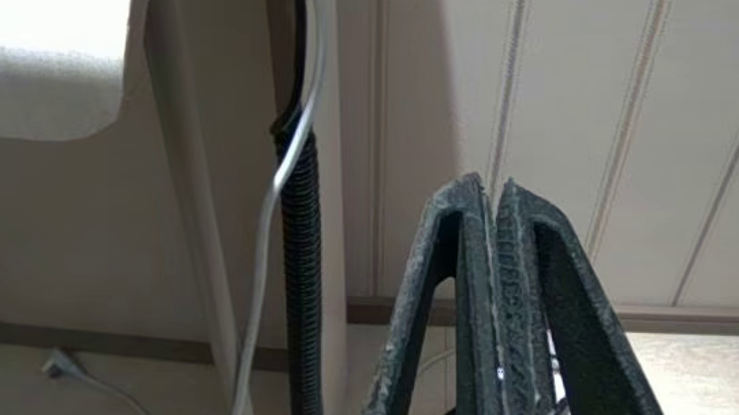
Question: If I'm looking through this camera, how far away is the surface at (389, 58)? I need it in inches. Round it.
Answer: Approx. 33 in.

Question: If I'm looking through this camera, how far away is the surface at (88, 408)? I need it in inches. Round it.
Answer: Approx. 41 in.

Question: If I'm looking through this camera, how far away is the surface at (533, 63)? I need it in inches. Round it.
Answer: Approx. 33 in.

Question: If I'm looking through this camera, how far away is the surface at (84, 227)? I need it in inches. Round it.
Answer: Approx. 38 in.

Question: If I'm looking through this camera, how far away is the surface at (182, 266)? I need it in inches. Round it.
Answer: Approx. 39 in.

Question: If I'm looking through this camera, how far away is the surface at (21, 53)? I need it in inches. Round it.
Answer: Approx. 13 in.

